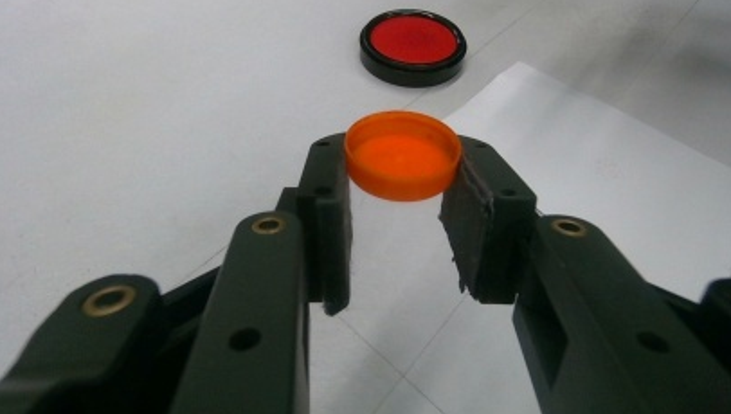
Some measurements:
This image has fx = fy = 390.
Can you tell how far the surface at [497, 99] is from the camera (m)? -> 0.237 m
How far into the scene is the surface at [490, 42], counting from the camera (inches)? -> 10.7 in
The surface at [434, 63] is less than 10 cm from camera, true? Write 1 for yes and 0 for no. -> 0
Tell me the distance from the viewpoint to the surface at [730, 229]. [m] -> 0.187 m
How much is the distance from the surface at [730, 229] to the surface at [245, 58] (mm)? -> 285 mm
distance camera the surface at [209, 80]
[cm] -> 24.0 cm
